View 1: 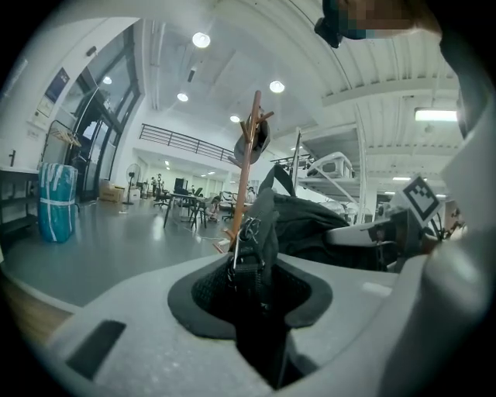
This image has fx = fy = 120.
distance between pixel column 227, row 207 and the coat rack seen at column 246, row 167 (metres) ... 5.14
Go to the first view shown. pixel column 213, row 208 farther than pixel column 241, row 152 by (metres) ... 3.05
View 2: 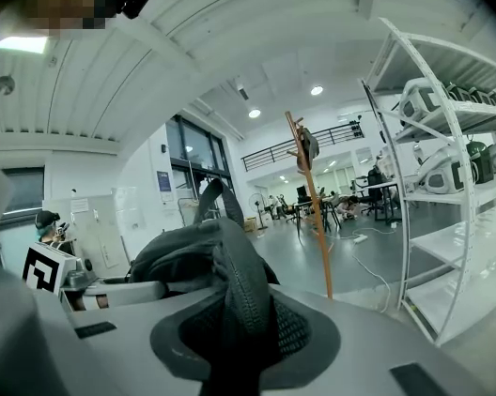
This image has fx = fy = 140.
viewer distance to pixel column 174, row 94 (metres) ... 1.35
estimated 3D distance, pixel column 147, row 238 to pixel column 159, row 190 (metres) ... 1.08
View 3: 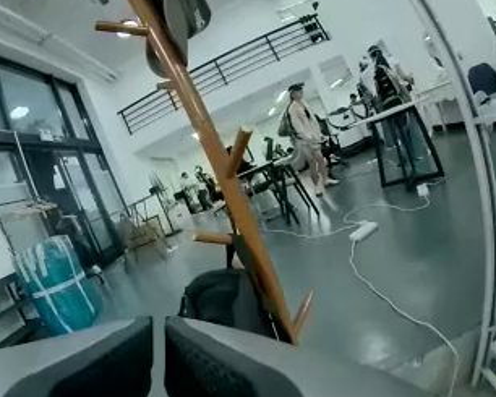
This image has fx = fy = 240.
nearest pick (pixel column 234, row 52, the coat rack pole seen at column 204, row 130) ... coat rack pole seen at column 204, row 130
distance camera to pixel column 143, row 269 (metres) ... 3.19
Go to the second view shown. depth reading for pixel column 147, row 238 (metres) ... 2.00
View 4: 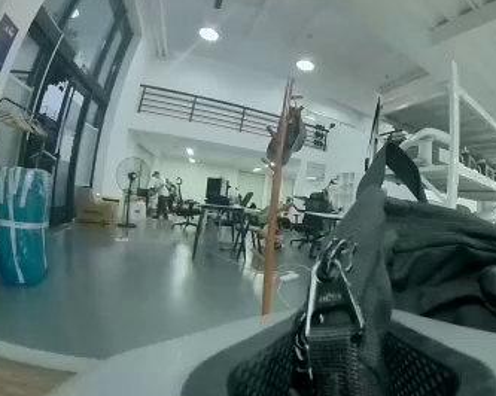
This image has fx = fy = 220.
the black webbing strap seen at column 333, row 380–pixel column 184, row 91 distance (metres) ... 7.03
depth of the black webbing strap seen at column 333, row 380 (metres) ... 0.07
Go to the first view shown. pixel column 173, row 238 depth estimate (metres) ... 1.80
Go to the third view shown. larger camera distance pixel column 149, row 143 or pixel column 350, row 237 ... pixel column 149, row 143
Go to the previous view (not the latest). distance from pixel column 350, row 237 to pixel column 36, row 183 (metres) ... 3.99
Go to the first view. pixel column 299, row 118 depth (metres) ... 4.78
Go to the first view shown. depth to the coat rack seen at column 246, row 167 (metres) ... 0.46
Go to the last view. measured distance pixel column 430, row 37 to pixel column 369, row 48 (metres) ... 4.34
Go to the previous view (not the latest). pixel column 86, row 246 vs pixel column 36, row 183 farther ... pixel column 86, row 246
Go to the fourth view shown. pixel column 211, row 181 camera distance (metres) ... 5.09
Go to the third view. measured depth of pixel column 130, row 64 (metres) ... 5.42
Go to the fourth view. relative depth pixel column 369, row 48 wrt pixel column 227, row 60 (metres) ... -1.73
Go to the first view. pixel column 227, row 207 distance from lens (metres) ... 5.46
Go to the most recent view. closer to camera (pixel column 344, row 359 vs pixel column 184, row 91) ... pixel column 344, row 359
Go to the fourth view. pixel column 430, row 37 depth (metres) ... 1.29
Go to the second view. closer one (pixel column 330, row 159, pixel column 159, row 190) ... pixel column 159, row 190
